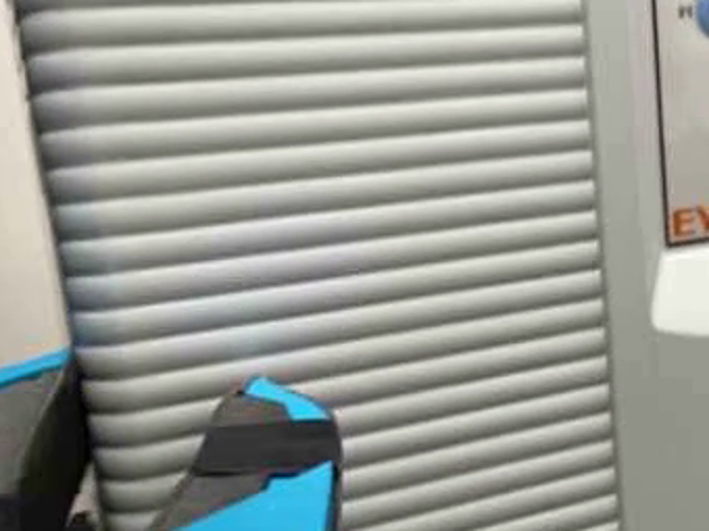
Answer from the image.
Which has the lower depth value, the spot at pixel [80, 323] or the spot at pixel [678, 415]?
Answer:
the spot at pixel [80, 323]
distance camera the spot at pixel [574, 380]
Use mm.
Answer:
226 millimeters
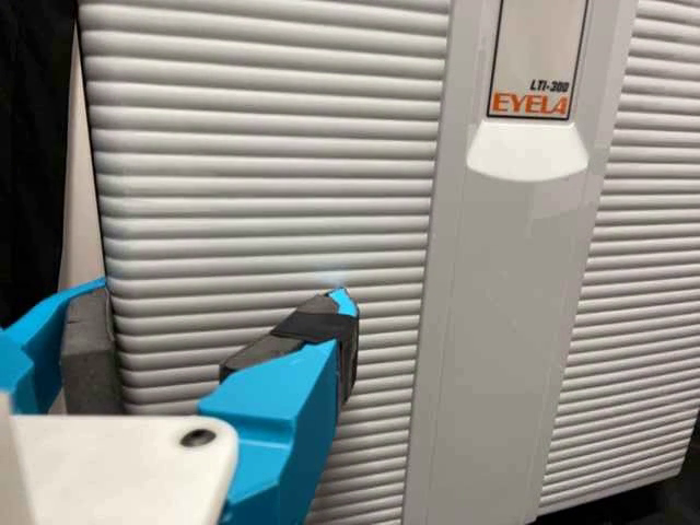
Which has the lower depth value, the spot at pixel [478, 485] or the spot at pixel [391, 237]?
Answer:
the spot at pixel [391, 237]
distance camera the spot at pixel [549, 343]
Use mm.
Answer:
235 millimeters
